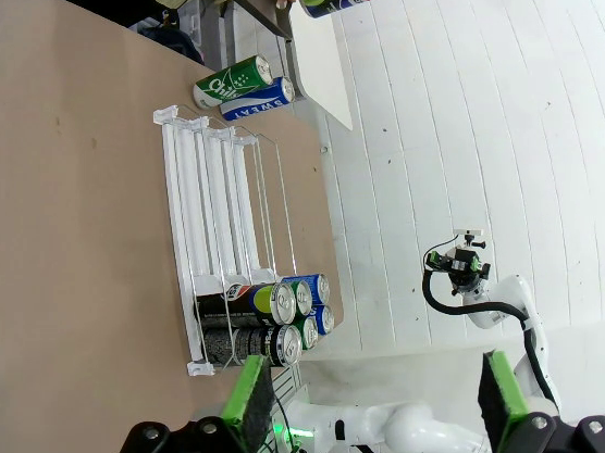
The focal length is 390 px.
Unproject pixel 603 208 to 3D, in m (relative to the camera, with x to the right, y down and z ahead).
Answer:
(1.470, -0.104, 1.536)

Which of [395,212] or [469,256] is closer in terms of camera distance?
[469,256]

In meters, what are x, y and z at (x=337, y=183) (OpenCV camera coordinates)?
(0.189, -0.234, 2.106)

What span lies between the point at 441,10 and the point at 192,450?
7.531ft

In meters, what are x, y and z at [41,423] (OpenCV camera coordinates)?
(-0.258, 0.189, 0.292)

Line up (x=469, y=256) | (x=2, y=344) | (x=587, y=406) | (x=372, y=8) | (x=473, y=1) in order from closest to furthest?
(x=2, y=344) → (x=469, y=256) → (x=587, y=406) → (x=473, y=1) → (x=372, y=8)

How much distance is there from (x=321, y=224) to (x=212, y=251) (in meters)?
0.53

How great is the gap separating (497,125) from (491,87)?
20.6 cm

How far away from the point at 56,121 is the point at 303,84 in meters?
0.90

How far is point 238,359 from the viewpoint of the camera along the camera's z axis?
1.636 feet

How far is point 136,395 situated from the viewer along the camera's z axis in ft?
1.37

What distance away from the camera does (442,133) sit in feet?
6.11

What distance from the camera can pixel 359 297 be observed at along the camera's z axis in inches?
81.36

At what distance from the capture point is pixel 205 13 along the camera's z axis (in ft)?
7.19

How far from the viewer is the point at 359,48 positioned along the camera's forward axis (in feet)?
6.67

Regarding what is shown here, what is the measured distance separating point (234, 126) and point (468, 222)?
58.11 inches

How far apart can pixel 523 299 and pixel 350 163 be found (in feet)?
4.59

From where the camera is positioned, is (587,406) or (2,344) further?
(587,406)

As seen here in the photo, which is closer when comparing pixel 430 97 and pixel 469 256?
pixel 469 256

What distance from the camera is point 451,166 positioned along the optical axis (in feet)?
6.06

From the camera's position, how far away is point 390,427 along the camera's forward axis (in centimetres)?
83.9

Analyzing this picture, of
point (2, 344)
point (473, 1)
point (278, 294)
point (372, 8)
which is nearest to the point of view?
point (2, 344)

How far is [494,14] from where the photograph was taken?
5.701 feet
